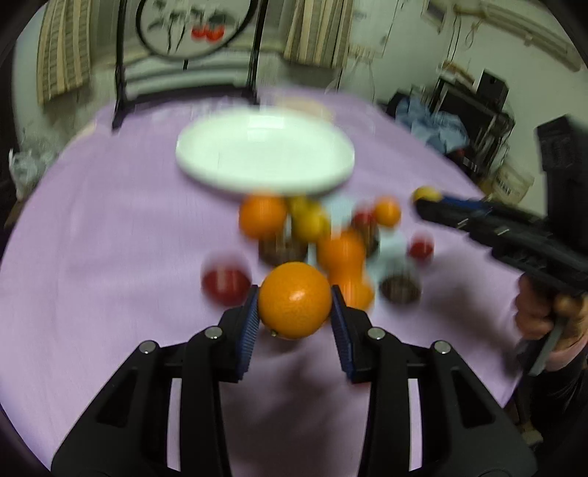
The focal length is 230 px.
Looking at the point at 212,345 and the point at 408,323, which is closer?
the point at 212,345

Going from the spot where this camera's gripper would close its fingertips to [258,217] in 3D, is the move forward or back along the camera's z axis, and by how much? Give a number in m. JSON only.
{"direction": "forward", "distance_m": 0.058}

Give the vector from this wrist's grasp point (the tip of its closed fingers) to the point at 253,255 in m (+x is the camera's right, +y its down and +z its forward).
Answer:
(-0.036, -0.014, 0.069)

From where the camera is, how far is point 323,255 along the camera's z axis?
18.0cm

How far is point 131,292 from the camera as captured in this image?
0.484 feet

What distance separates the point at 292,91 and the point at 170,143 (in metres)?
0.447

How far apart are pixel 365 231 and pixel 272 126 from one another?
27.6 cm

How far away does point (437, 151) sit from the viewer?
91.8 centimetres

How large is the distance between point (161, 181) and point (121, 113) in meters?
0.341

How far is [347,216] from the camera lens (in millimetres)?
260

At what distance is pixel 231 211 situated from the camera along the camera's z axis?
0.233m

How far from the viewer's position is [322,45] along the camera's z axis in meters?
0.773

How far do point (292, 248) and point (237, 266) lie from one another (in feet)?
0.167

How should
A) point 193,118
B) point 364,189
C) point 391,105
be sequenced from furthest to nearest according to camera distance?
point 391,105 > point 193,118 > point 364,189

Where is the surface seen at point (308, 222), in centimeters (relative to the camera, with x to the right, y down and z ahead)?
(1.3, -1.0, 19.8)

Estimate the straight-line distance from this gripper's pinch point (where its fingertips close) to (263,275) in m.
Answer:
0.063

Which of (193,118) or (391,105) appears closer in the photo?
(193,118)

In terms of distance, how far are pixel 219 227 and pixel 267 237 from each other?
2.16 inches

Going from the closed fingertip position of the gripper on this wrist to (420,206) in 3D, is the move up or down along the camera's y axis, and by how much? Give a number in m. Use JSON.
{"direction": "up", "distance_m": 0.053}

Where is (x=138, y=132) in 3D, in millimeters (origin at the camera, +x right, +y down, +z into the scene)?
(-300, -194, 327)

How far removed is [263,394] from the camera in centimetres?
12.1

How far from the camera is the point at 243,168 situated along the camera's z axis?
0.285 meters

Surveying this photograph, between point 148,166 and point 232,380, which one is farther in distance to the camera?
point 148,166

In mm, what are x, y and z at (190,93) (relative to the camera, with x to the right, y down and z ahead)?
(-253, -340, 432)

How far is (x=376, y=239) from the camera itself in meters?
0.215

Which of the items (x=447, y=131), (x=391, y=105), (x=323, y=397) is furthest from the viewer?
(x=391, y=105)

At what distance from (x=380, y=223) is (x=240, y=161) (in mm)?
201
